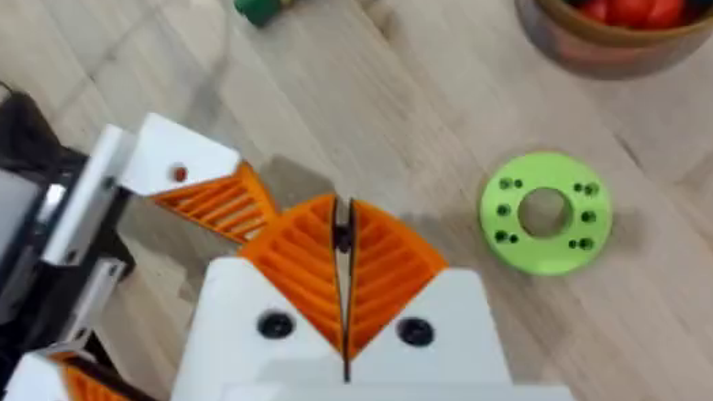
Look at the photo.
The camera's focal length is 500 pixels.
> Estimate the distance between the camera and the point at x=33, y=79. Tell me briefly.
It's 45.2 cm away.
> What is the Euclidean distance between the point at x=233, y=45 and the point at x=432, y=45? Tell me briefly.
16.6 cm or so.
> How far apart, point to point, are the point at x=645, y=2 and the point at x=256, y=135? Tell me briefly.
28.8 cm or so.
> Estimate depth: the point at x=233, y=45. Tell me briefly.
I'd estimate 41.9 cm.
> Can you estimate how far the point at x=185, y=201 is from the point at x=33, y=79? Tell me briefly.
Around 31.9 cm.
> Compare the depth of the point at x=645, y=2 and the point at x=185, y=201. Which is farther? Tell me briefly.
The point at x=645, y=2 is the farther one.
